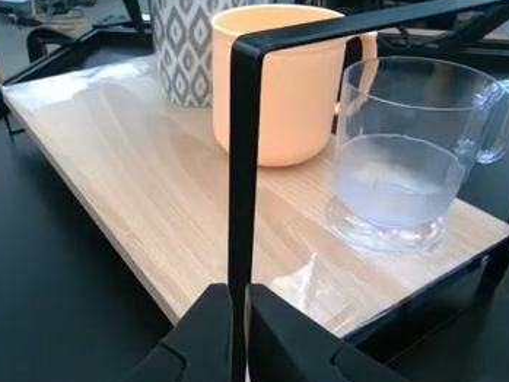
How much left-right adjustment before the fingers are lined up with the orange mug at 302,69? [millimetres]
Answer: The side-to-side move that centers the gripper on the orange mug at 302,69 is 53 mm right.
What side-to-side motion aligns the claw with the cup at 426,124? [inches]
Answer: The horizontal offset in the image from the tool tip to the cup at 426,124 is 3.7 in right.
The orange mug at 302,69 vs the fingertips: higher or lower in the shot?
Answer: In the shot, the orange mug at 302,69 appears higher than the fingertips.
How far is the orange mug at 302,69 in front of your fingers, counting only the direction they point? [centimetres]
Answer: Moving straight along its axis, the tool tip reaches the level of the orange mug at 302,69 after 19.6 cm.
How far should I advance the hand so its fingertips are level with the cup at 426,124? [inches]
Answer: In the pointing direction, the distance still to close between the jaws and the cup at 426,124 is 4.7 in.
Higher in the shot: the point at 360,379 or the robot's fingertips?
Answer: The robot's fingertips are higher in the shot.
